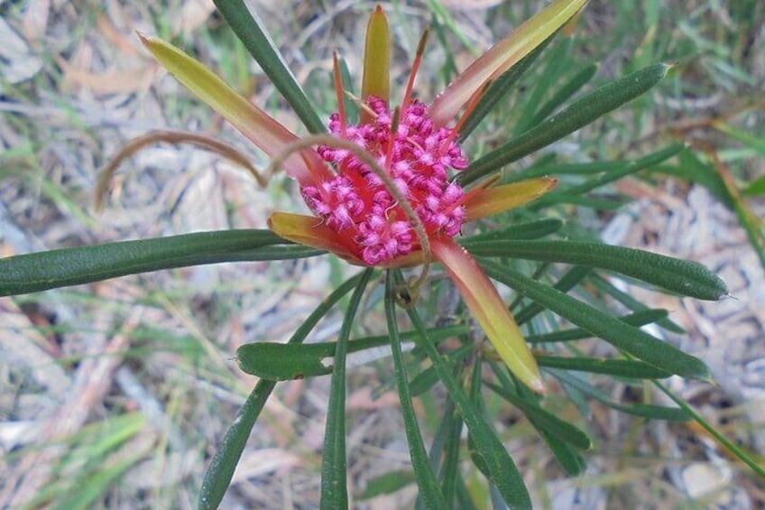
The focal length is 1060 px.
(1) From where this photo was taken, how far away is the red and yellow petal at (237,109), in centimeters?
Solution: 19.2 centimeters.
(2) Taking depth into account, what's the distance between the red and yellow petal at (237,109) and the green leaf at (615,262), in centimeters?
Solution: 7.2 centimeters.
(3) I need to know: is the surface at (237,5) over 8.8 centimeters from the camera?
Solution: Yes.
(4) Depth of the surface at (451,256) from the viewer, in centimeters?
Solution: 18.9 centimeters.
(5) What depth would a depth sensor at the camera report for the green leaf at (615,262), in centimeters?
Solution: 18.1 centimeters.
